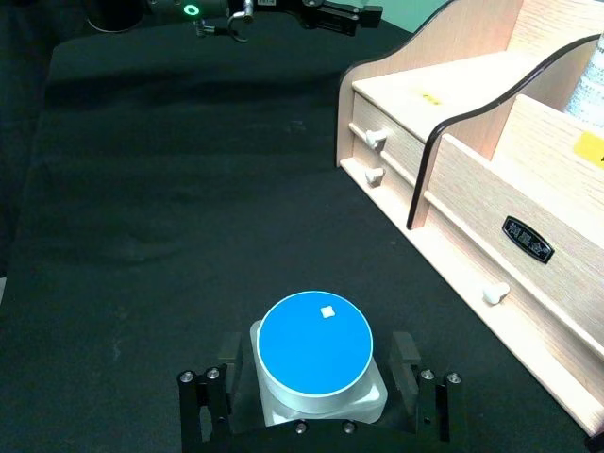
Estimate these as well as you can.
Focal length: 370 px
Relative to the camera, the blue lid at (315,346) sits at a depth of 6.1in.
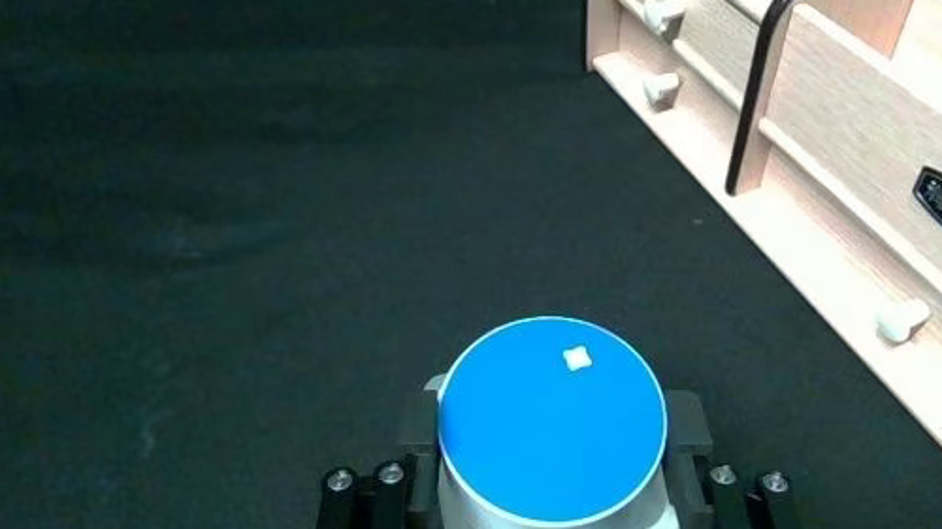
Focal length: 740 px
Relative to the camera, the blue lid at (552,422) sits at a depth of 5.9in.
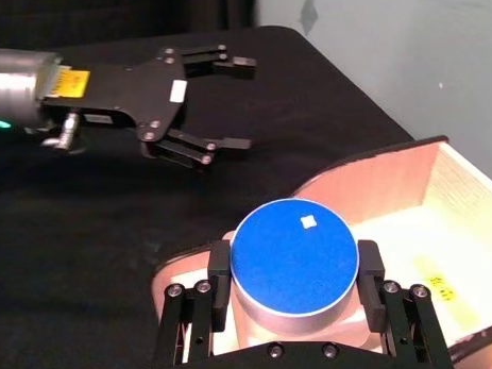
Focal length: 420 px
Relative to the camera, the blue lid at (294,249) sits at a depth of 5.8in.
